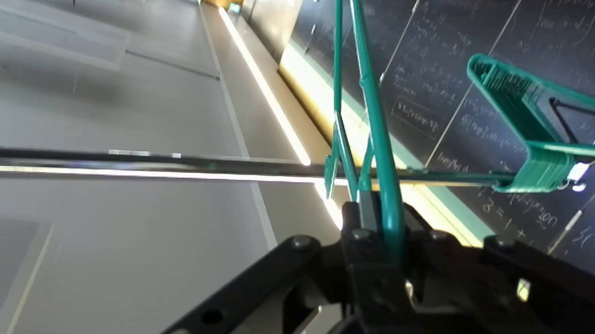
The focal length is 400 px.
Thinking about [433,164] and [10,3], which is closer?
[433,164]

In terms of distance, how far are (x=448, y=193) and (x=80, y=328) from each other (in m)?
2.198

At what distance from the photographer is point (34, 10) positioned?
4635 mm

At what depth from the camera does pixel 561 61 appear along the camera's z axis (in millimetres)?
2075

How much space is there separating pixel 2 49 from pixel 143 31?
2.352m

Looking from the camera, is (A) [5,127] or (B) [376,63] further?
(B) [376,63]

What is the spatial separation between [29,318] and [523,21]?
2920 millimetres

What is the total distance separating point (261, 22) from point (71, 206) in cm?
669.0

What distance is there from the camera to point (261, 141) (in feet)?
12.336

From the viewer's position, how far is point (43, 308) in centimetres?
164.9

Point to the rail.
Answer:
(107, 164)

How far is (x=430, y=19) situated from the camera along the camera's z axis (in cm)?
311.3

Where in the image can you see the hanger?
[390, 202]

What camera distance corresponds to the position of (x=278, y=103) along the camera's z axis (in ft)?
15.851

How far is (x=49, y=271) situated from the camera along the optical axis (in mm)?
1806

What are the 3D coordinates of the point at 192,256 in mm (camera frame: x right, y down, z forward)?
(-592, 507, 2228)

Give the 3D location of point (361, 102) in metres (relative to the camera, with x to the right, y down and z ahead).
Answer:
(0.623, -0.625, 3.838)

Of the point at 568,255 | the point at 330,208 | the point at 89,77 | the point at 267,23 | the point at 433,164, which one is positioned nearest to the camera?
the point at 568,255

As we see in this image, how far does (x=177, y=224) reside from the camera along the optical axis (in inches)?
94.90
